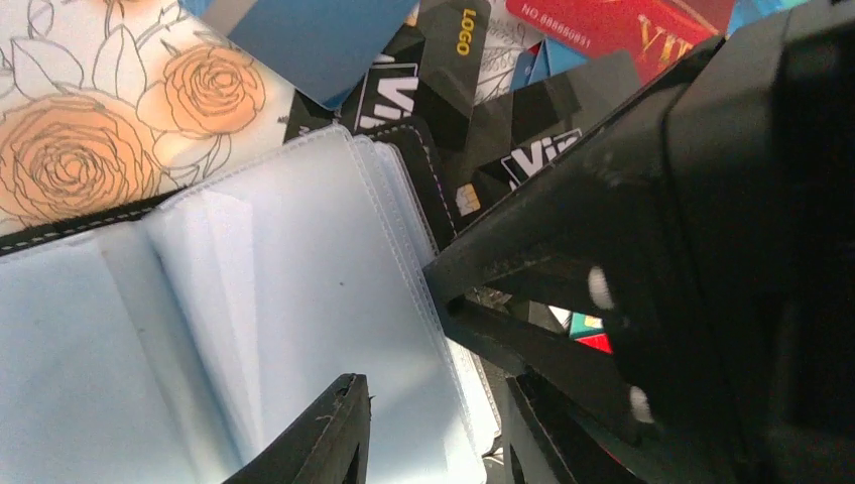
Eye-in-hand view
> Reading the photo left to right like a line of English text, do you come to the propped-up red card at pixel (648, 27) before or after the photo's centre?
after
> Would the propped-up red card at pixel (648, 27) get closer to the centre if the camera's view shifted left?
no
